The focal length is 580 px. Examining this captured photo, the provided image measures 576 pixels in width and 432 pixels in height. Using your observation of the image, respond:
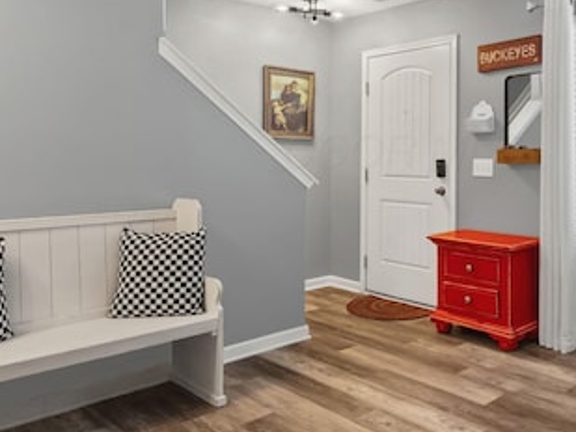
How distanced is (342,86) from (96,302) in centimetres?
308

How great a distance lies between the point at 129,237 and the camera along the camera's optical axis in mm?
3217

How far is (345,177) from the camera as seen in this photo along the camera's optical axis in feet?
17.9

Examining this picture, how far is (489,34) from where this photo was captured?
4.01m

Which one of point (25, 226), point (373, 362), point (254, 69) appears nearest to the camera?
point (25, 226)

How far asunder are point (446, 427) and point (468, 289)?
1342mm

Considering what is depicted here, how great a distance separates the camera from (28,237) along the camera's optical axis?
307cm

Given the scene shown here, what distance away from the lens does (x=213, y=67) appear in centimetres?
481

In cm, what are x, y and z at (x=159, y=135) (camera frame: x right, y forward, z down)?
(-69, 340, -47)

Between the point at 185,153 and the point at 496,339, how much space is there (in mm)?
2306

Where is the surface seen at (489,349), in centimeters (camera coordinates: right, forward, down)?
(133, 372, 88)

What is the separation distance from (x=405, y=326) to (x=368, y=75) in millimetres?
2232

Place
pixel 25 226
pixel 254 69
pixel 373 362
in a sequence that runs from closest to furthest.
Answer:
pixel 25 226, pixel 373 362, pixel 254 69

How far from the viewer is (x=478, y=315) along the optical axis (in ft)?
12.6

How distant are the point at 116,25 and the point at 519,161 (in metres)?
2.67

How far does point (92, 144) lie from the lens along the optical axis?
10.6 feet

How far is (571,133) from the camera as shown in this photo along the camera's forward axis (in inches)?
135

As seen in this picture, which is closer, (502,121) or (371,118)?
(502,121)

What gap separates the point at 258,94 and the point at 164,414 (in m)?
2.83

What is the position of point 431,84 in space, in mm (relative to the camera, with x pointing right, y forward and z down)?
(1174, 4506, -1076)

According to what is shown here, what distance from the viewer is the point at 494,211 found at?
4.12 meters

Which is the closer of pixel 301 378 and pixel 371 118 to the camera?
pixel 301 378
